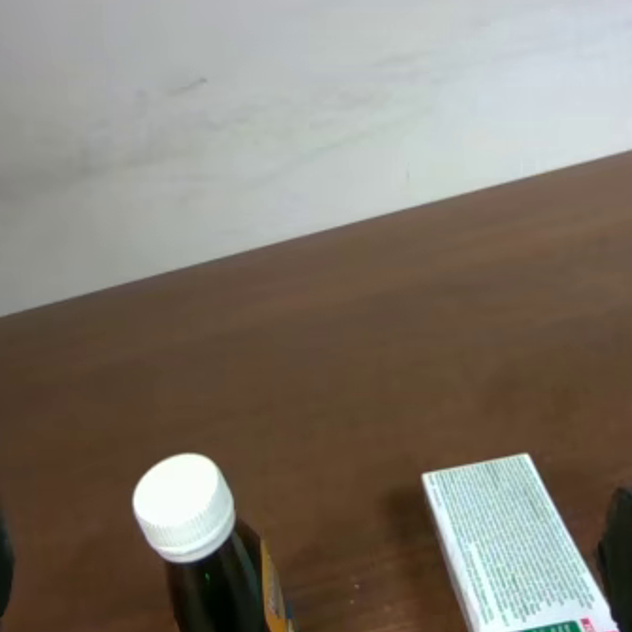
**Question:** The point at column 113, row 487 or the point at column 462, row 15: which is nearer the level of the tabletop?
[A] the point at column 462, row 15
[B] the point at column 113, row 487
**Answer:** B

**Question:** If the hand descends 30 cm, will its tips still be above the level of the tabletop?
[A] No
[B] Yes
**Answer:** A

